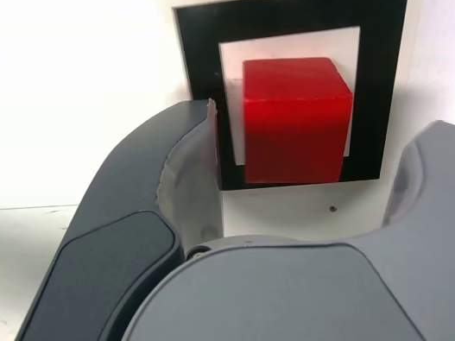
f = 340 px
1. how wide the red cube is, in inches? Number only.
1.5
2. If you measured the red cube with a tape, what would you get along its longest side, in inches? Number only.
2.1
